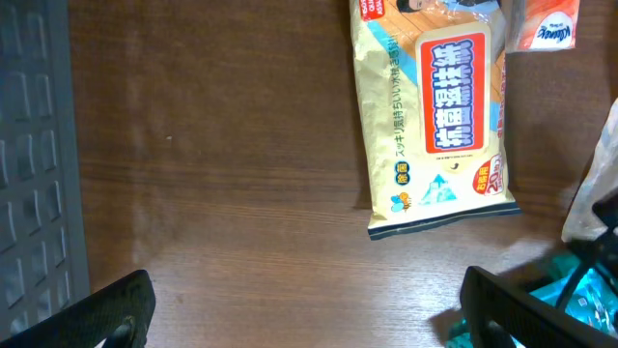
L/R of the yellow packet at pixel x=428, y=42 w.r.t. gripper ... right
the yellow packet at pixel x=428, y=42 depth ... 0.228 m
up/down move to align with the yellow packet at pixel x=428, y=42 (tool frame) ... up: 0.059 m
